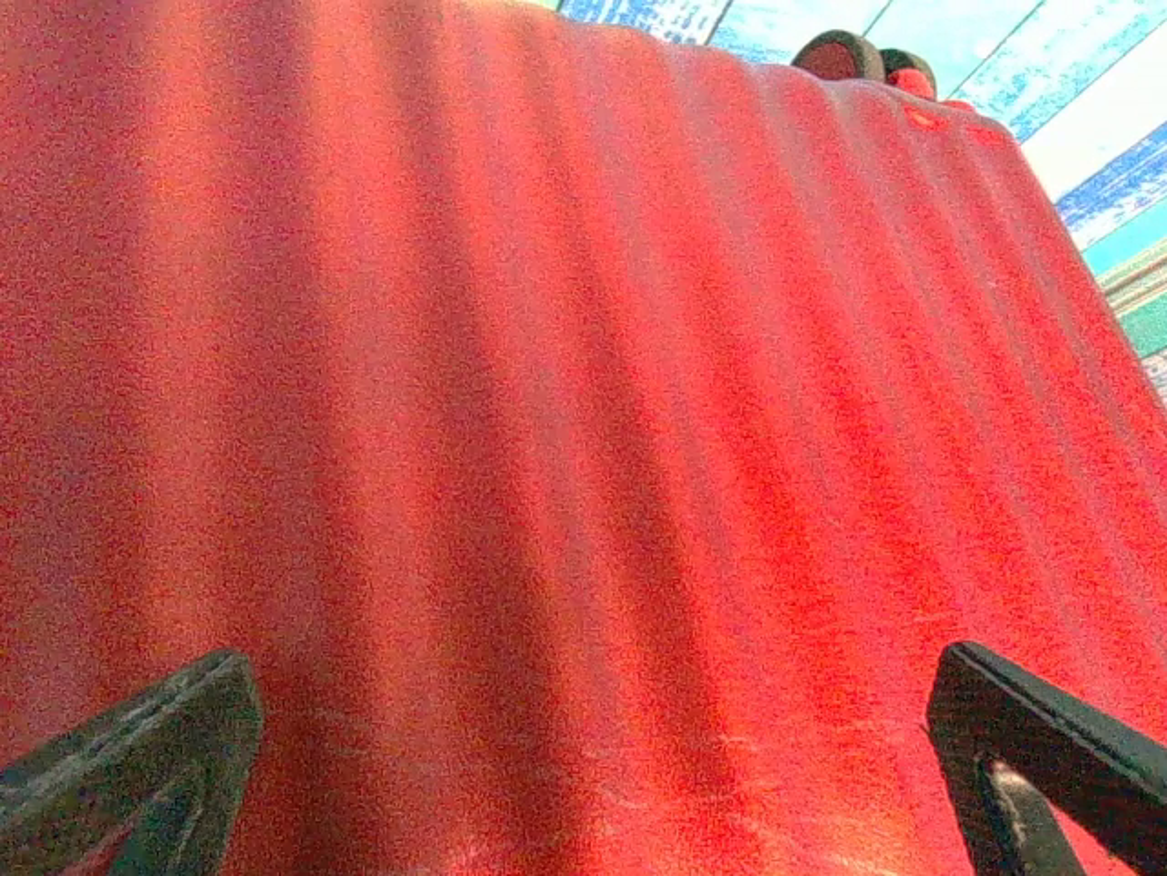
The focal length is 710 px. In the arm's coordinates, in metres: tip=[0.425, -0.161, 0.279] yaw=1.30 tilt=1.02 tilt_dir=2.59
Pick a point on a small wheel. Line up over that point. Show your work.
Small wheel: pixel (836, 53)
Where the gripper would land: (533, 706)
Offset right in the picture ≈ 0.137 m
Offset up in the picture ≈ 0.275 m
Picture right, in the arm's axes = (cos(yaw), sin(yaw)) = (cos(1.30), sin(1.30)) = (0.267, 0.964)
Picture up, in the arm's axes = (-sin(yaw), cos(yaw)) = (-0.964, 0.267)
Move = offset right × picture right + offset up × picture up = 0.137 × (0.267, 0.964) + 0.275 × (-0.964, 0.267) = (-0.229, 0.205) m
New position = tip + move = (0.425, -0.161) + (-0.229, 0.205) = (0.196, 0.044) m
Length of the move = √((-0.229)² + 0.205²) = 0.307 m
Lined up before the move (within 0.02 m)? 0.307 ≥ 0.02, so no
